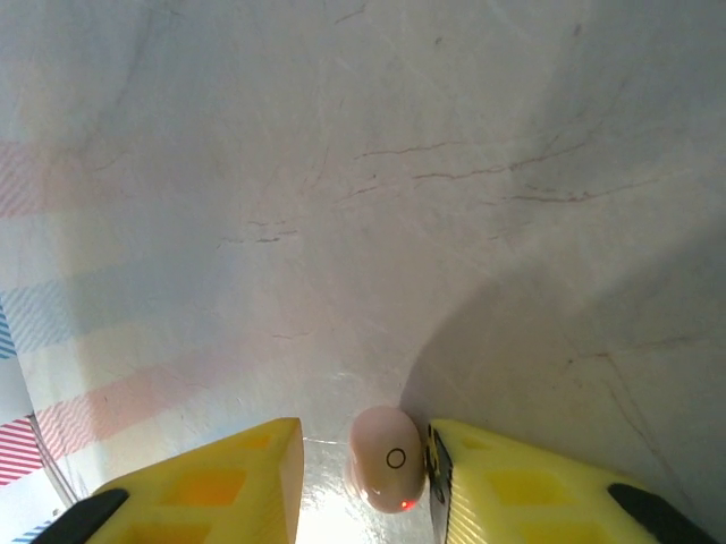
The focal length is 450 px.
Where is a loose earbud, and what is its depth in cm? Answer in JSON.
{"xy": [386, 459], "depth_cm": 8.8}
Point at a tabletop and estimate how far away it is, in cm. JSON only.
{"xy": [340, 170], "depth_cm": 9.3}
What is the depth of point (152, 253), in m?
0.170
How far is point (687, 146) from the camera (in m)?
0.053
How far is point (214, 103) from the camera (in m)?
0.118
